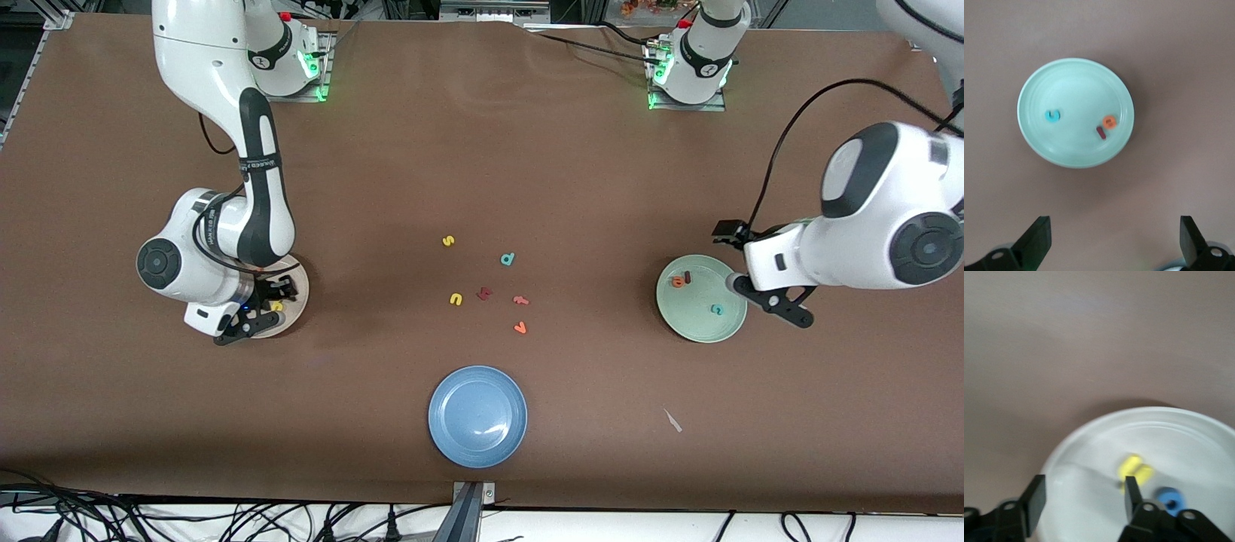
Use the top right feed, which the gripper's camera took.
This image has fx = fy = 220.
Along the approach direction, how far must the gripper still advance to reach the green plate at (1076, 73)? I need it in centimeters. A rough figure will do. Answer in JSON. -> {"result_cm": 21}
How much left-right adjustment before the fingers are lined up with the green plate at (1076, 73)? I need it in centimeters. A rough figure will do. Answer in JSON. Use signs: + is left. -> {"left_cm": 8}
